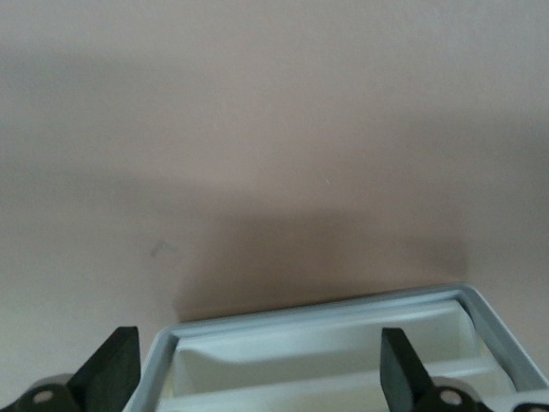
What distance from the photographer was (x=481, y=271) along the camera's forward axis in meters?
0.35

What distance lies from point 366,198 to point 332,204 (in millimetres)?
28

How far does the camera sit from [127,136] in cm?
31.7

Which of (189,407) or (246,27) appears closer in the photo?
(246,27)

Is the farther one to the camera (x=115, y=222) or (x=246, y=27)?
(x=115, y=222)

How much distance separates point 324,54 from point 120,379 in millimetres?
238

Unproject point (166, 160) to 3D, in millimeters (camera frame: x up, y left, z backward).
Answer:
(36, 85, -324)

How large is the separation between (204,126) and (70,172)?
4.62 inches

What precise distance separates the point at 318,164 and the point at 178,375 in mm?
211

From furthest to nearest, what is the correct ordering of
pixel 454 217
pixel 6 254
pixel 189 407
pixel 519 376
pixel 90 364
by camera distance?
pixel 6 254, pixel 454 217, pixel 189 407, pixel 519 376, pixel 90 364

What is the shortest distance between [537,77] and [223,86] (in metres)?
0.23

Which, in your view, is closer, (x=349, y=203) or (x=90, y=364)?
(x=90, y=364)

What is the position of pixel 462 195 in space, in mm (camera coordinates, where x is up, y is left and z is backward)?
(9, -151, -324)

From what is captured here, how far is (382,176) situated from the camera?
0.32 m

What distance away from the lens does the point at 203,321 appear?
38.3 centimetres

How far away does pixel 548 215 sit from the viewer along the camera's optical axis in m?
0.33

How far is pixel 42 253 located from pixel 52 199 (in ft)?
0.18

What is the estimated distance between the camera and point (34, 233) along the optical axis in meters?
0.36

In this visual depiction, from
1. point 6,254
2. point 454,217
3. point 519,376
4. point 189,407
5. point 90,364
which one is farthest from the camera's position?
point 6,254

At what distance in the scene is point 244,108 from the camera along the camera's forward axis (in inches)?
11.99

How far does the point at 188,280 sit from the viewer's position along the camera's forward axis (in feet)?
1.21

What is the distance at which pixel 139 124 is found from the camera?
12.33 inches

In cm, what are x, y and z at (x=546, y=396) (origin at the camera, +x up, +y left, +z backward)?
(-8.8, -12.6, -18.6)
